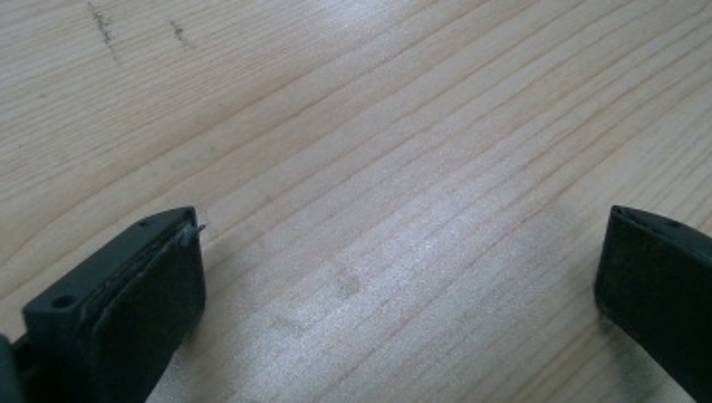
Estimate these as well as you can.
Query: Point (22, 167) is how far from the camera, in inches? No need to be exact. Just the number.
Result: 5
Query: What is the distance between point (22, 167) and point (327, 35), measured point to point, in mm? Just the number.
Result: 99
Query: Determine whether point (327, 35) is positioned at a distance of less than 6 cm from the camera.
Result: no
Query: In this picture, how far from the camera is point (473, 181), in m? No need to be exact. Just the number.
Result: 0.11
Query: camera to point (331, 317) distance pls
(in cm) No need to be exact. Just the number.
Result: 10
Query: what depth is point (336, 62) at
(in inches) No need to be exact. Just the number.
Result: 5
